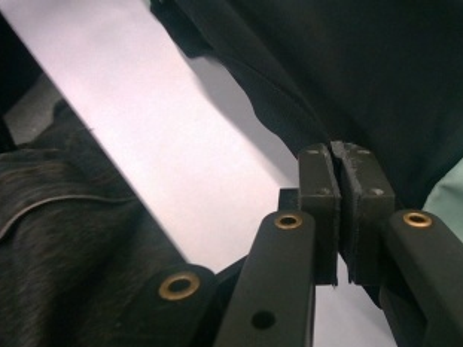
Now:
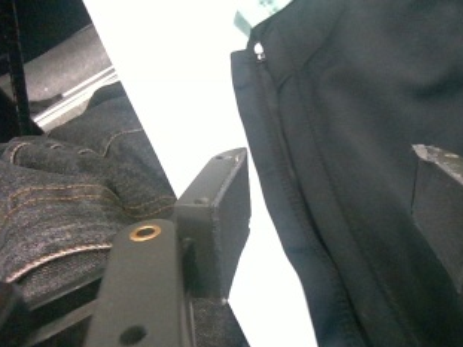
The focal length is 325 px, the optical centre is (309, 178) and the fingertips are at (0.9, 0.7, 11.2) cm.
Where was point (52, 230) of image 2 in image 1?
[28, 192]
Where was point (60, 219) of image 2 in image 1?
[32, 185]
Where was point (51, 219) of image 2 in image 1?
[26, 187]
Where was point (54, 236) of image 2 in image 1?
[29, 195]
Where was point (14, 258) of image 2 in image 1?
[5, 214]
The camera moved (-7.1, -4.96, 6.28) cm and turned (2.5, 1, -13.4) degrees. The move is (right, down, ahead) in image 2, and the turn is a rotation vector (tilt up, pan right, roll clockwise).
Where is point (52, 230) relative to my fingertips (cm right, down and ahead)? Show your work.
In image 1: (28, 192)
Lens distortion: small
Corrected for the turn = (28, 192) rotated by (-2.5, -1, 13.4) degrees = (21, 139)
Disparity in y = 139 - 230 = -91 px
Pixels from centre = 139 - 178 = -39 px
Depth = (focal length * move down - pixels from centre * move ahead) / disparity = (325 * (-4.96) - (-39) * 6.28) / (-91) = (-1612 - (-244.92)) / (-91) = -1367.08 / (-91) = 15.0 cm
Right of the camera = (x - centre x) * depth / focal length = (52 - 309) * 15.0 / 325 = -11.9 cm
Down from the camera = (y - centre y) * depth / focal length = (230 - 178) * 15.0 / 325 = 2.4 cm
From the fingertips = (right, down, depth) - fingertips = (-11.9, 2.4, 15.0) - (0.9, 0.7, 11.2) = (-12.8, 1.7, 3.8) cm
Would closing now pinch that exact spot? no
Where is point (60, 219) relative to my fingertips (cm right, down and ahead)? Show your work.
In image 1: (32, 185)
Lens distortion: small
Corrected for the turn = (32, 185) rotated by (-2.5, -1, 13.4) degrees = (27, 133)
Disparity in y = 133 - 219 = -86 px
Pixels from centre = 133 - 178 = -45 px
Depth = (focal length * move down - pixels from centre * move ahead) / disparity = (325 * (-4.96) - (-45) * 6.28) / (-86) = (-1612 - (-282.6)) / (-86) = -1329.4 / (-86) = 15.5 cm
Right of the camera = (x - centre x) * depth / focal length = (60 - 309) * 15.5 / 325 = -11.9 cm
Down from the camera = (y - centre y) * depth / focal length = (219 - 178) * 15.5 / 325 = 2.0 cm
From the fingertips = (right, down, depth) - fingertips = (-11.9, 2.0, 15.5) - (0.9, 0.7, 11.2) = (-12.8, 1.3, 4.3) cm
Would closing now pinch that exact spot? no
